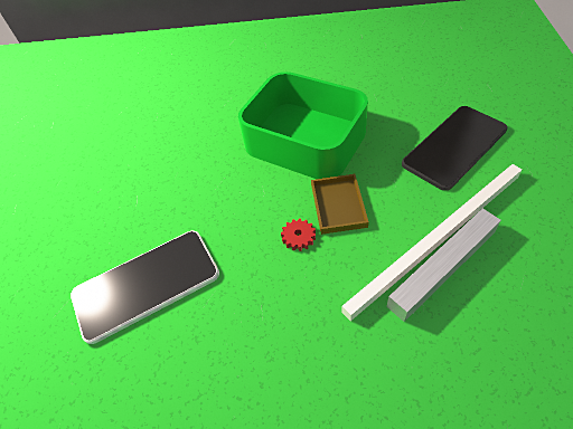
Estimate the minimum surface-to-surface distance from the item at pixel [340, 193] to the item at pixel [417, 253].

5.5 cm.

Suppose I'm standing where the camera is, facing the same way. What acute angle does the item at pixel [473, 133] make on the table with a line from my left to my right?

45 degrees.

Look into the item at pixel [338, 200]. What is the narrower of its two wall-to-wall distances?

4.9 cm.

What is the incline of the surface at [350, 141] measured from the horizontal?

89 degrees.

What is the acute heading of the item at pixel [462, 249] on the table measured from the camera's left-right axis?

41 degrees.

